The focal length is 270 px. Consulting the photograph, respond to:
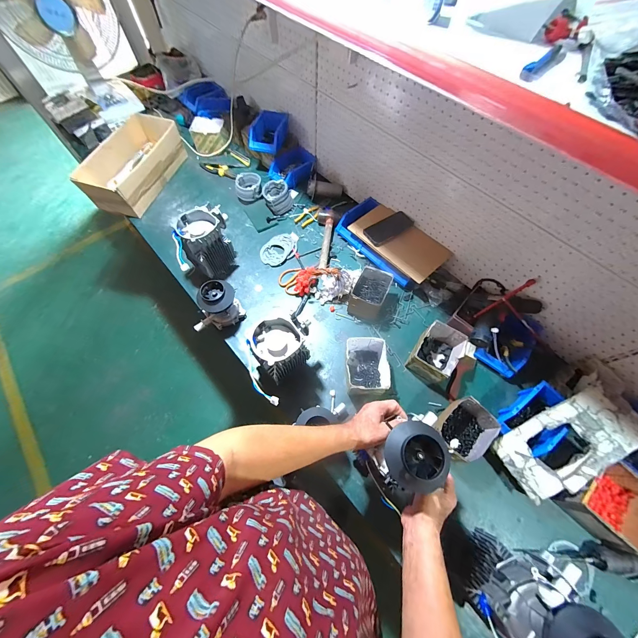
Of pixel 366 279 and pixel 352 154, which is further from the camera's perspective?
pixel 352 154

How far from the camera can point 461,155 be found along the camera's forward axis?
707mm

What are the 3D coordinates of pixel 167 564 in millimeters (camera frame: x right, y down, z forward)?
(-96, 155, 172)

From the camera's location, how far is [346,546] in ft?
1.213

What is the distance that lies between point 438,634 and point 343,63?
1.226 meters

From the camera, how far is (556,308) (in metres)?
0.767

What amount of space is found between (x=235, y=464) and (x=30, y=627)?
245 millimetres

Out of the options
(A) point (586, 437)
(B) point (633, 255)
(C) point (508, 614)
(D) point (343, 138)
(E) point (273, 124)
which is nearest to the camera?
(C) point (508, 614)

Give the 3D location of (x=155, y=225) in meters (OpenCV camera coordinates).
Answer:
(-0.677, -0.390, 1.129)

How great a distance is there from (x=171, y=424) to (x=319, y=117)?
5.109 ft

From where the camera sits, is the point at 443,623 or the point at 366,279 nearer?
the point at 443,623

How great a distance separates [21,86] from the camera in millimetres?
1622

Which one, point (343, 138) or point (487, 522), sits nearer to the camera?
point (487, 522)

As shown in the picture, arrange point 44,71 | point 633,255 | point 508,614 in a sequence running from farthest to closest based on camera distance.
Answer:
point 44,71 > point 633,255 > point 508,614

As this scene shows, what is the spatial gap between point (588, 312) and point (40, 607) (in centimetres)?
102.2

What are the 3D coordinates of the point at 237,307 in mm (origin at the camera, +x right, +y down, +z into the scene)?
(-269, -38, 904)

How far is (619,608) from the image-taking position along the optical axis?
608 millimetres

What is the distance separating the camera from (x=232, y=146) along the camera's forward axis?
1.313 metres

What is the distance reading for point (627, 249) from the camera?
57.3 centimetres

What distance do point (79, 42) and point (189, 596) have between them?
2002 millimetres

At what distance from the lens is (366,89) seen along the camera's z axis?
0.800 m

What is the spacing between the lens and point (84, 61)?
50.88 inches

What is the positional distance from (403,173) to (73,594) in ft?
3.430
